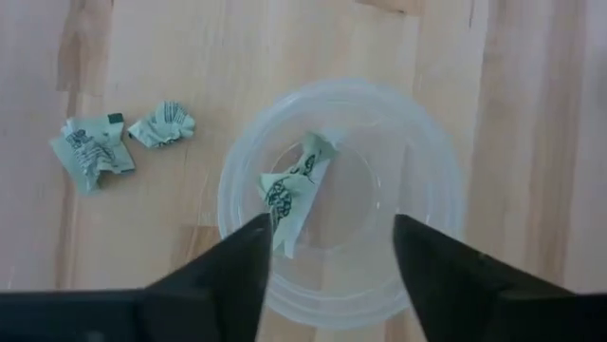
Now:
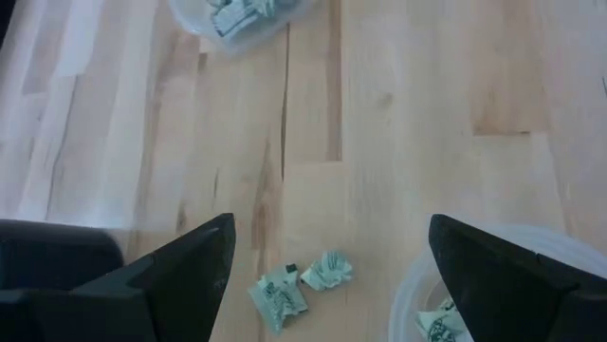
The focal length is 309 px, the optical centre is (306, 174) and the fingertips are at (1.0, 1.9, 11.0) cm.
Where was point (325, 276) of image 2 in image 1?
[159, 129]
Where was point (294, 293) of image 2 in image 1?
[117, 148]
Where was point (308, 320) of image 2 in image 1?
[135, 182]
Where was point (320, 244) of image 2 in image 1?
[157, 97]
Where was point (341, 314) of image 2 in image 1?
[176, 175]
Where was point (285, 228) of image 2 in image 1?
[110, 70]
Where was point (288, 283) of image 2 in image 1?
[110, 136]
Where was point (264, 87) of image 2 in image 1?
out of view
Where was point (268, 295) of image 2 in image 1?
[76, 144]
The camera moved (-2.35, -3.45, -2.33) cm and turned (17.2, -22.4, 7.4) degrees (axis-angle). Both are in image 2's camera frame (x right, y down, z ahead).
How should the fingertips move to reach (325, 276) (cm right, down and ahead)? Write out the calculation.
In image 1: (159, 129)
Lens distortion: small
With the camera's turn undone = (159, 129) rotated by (-17.2, 22.4, -7.4) degrees = (291, 233)
Disparity in y = 233 - 276 = -43 px
Pixels from centre = 233 - 174 = 59 px
Depth = (focal length · move down - pixels from centre · move ahead) / disparity = (309 · (-3.45) - 59 · (-2.33)) / (-43) = (-1066.05 - (-137.47)) / (-43) = -928.58 / (-43) = 21.6 cm
Right of the camera ≈ 1.4 cm
Down from the camera ≈ 7.3 cm
From the fingertips = (right, down, depth) - fingertips = (1.4, 7.3, 21.6) - (1.0, 1.9, 11.0) = (0.4, 5.4, 10.6) cm
Between the fingers? no
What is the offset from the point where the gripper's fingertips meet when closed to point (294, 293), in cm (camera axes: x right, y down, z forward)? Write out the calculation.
In image 1: (117, 148)
Lens distortion: small
With the camera's turn undone = (117, 148) rotated by (-17.2, 22.4, -7.4) degrees = (258, 255)
Disparity in y = 255 - 293 = -38 px
Pixels from centre = 255 - 174 = 81 px
Depth = (focal length · move down - pixels from centre · move ahead) / disparity = (309 · (-3.45) - 81 · (-2.33)) / (-38) = (-1066.05 - (-188.73)) / (-38) = -877.32 / (-38) = 23.1 cm
Right of the camera = (x - centre x) · depth / focal length = (294 - 306) · 23.1 / 309 = -0.9 cm
Down from the camera = (y - centre y) · depth / focal length = (293 - 174) · 23.1 / 309 = 8.9 cm
From the fingertips = (right, down, depth) - fingertips = (-0.9, 8.9, 23.1) - (1.0, 1.9, 11.0) = (-1.9, 7.0, 12.1) cm
Between the fingers? no
